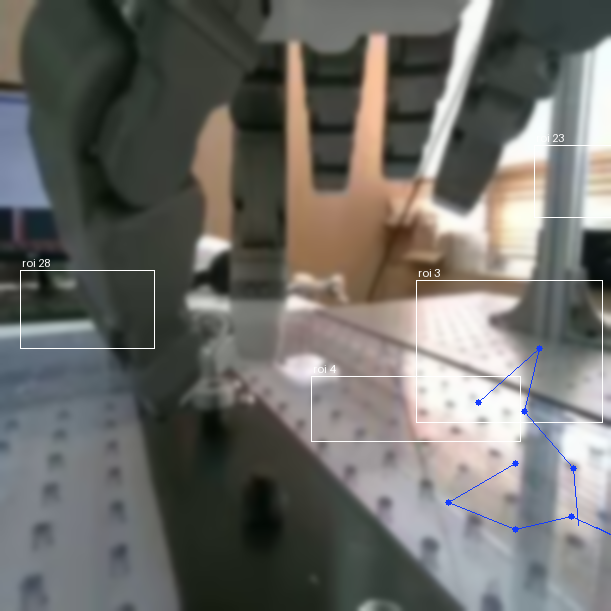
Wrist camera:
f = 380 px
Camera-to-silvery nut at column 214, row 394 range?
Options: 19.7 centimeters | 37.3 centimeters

19.7 centimeters

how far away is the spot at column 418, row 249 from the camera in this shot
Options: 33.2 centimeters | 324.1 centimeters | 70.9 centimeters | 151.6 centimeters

324.1 centimeters

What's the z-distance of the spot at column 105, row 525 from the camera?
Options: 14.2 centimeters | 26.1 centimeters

14.2 centimeters

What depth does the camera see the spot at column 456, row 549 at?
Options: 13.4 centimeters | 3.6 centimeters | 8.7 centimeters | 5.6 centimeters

13.4 centimeters

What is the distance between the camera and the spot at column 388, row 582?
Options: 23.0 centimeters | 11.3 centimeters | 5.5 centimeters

11.3 centimeters

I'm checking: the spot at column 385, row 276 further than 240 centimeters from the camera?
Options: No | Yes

Yes

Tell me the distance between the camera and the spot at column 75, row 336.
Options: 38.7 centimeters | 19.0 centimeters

38.7 centimeters

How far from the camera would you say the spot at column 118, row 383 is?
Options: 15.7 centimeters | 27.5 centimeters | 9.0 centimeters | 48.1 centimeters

27.5 centimeters

